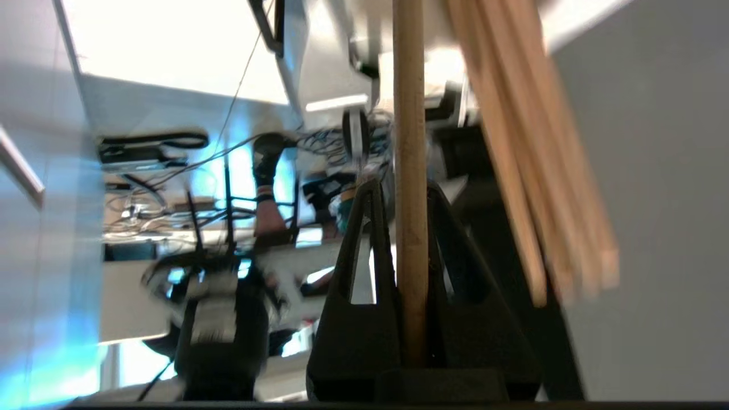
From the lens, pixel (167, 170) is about 139.0cm away.
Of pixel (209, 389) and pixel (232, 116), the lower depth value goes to pixel (209, 389).
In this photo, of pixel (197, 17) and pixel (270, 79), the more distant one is pixel (270, 79).
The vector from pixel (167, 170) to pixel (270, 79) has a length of 66.1cm.
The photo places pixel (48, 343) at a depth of 60.1cm.
